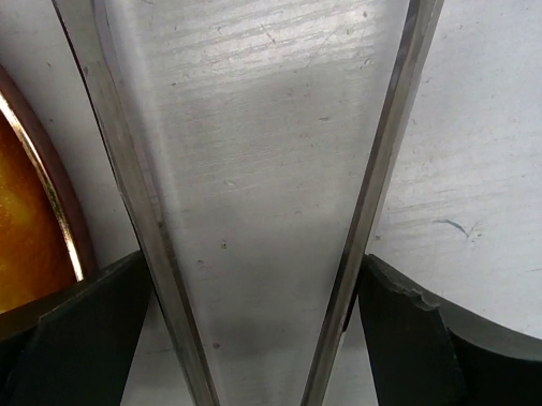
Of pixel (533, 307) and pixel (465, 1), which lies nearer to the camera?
pixel (465, 1)

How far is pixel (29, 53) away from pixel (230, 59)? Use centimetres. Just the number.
6.4

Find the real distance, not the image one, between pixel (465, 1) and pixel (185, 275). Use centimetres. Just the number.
12.8

